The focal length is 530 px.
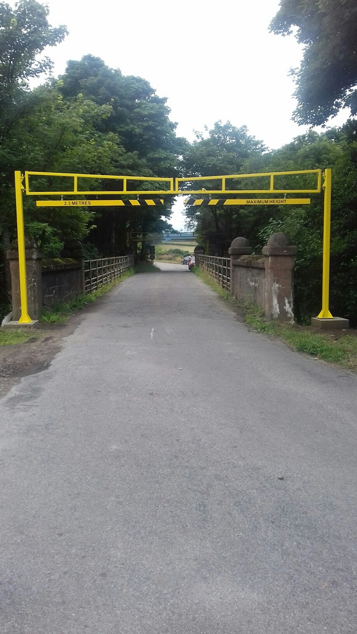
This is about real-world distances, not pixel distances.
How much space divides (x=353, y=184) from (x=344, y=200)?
460 mm

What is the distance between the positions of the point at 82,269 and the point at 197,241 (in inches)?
1435

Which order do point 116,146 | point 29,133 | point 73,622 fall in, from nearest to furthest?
point 73,622 < point 29,133 < point 116,146

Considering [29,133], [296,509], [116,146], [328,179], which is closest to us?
[296,509]

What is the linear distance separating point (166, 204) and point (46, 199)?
20.4 metres

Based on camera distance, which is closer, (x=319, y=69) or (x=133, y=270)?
(x=319, y=69)

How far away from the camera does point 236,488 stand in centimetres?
375

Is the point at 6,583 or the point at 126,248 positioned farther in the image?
the point at 126,248

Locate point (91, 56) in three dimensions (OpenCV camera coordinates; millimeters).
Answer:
(-5475, -16410, 33156)

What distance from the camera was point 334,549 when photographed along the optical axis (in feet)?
9.88

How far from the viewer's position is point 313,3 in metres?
9.85

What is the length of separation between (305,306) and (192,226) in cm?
3639

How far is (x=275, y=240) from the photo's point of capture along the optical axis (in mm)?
11234

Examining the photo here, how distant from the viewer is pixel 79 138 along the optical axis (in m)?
14.6

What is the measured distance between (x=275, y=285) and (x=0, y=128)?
751 cm

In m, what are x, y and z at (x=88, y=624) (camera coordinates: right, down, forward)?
(-0.41, 1.42, 2.42)

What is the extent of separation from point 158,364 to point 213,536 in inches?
181

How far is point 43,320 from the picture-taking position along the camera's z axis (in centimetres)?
1170

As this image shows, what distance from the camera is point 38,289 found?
11.7 metres

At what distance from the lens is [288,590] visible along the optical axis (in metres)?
2.66

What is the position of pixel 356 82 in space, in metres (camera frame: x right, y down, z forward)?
(3.94, -5.20, 11.66)

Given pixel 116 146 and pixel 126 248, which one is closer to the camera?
pixel 116 146

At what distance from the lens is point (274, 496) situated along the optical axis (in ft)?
12.0
